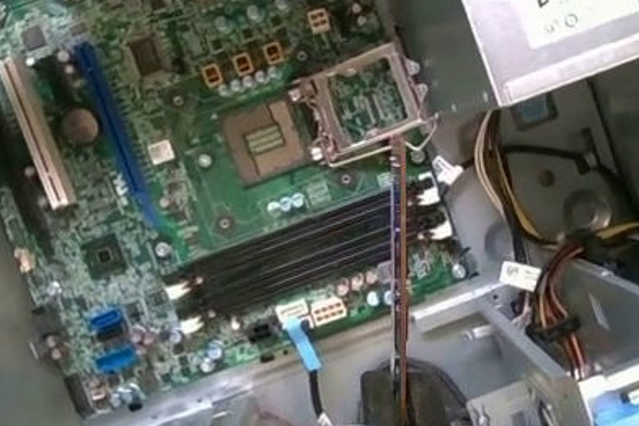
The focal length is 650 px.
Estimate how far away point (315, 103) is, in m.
0.367
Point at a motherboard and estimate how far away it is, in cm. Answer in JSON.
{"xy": [178, 128], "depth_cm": 37.0}
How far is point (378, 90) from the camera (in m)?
0.373
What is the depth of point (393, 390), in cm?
15.3
